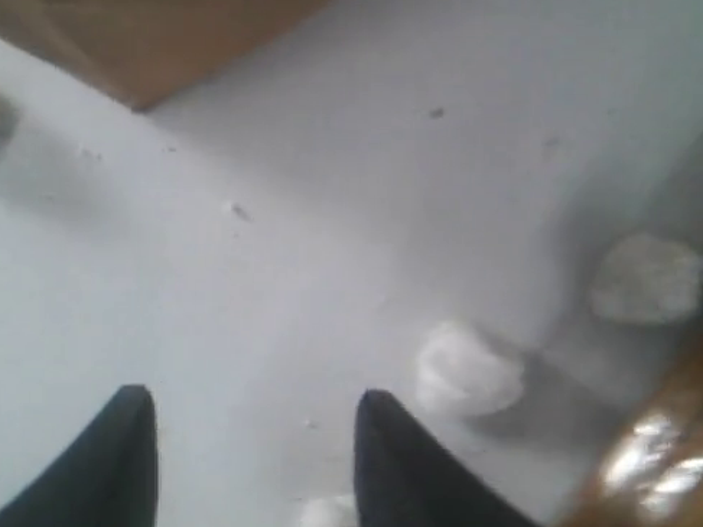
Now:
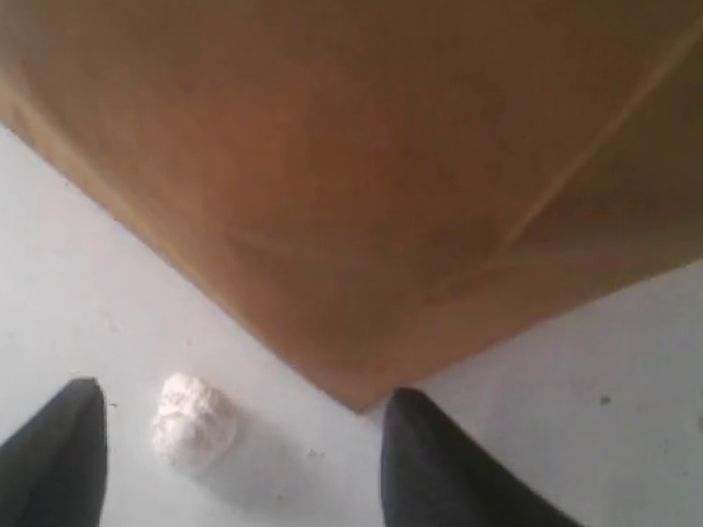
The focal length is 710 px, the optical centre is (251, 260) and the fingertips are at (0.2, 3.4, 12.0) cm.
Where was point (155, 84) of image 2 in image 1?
out of view
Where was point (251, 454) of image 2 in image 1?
[15, 149]
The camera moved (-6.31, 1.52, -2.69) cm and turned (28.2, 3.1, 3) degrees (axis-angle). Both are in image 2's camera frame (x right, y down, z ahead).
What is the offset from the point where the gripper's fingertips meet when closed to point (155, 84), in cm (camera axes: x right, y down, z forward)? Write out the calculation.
In image 1: out of view, so can't triangulate
Estimated depth ~ 10.2 cm
Right of the camera = (x - centre x) * depth / focal length = (155 - 251) * 10.2 / 710 = -1.4 cm
Down from the camera = (y - centre y) * depth / focal length = (84 - 260) * 10.2 / 710 = -2.5 cm
From the fingertips = (right, down, depth) - fingertips = (-1.4, -2.5, 10.2) - (0.2, 3.4, 12.0) = (-1.6, -5.9, -1.8) cm
If I closed now, would that point be between the fingertips? no
